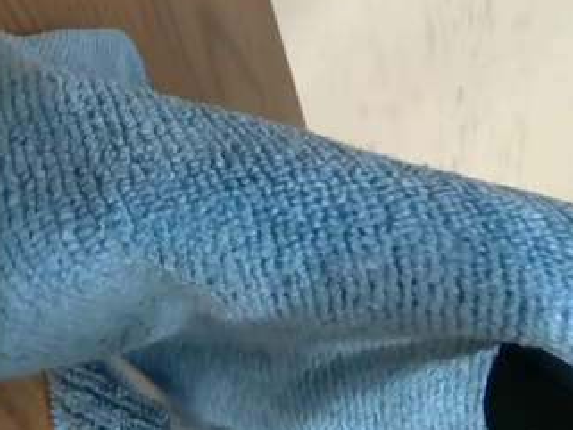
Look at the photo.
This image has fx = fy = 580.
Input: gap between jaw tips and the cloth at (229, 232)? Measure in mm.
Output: 27 mm
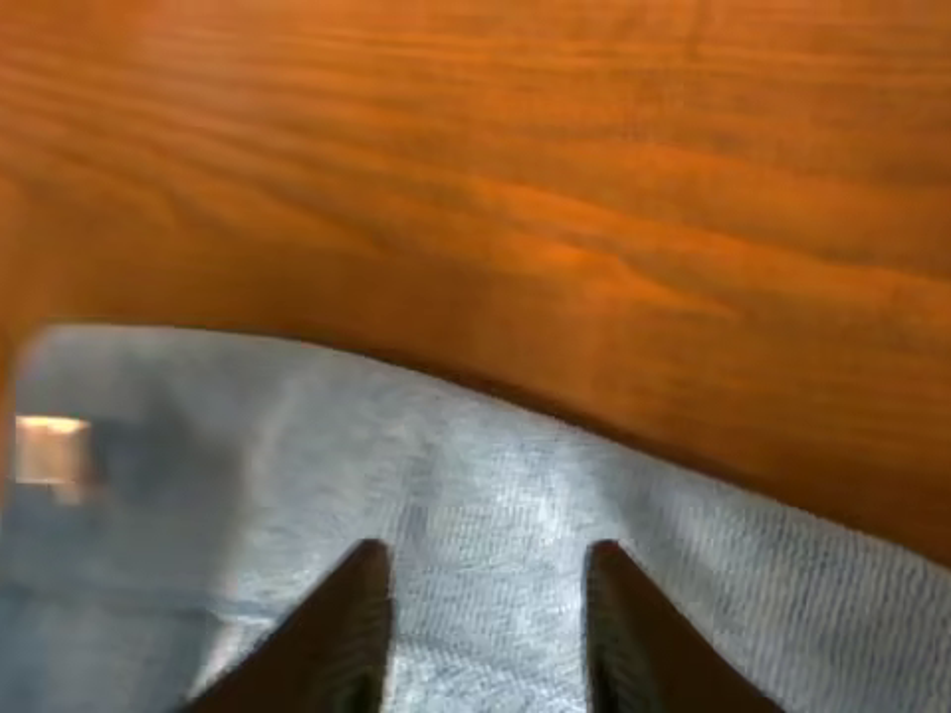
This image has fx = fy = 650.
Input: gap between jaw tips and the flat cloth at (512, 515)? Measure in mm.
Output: 74 mm
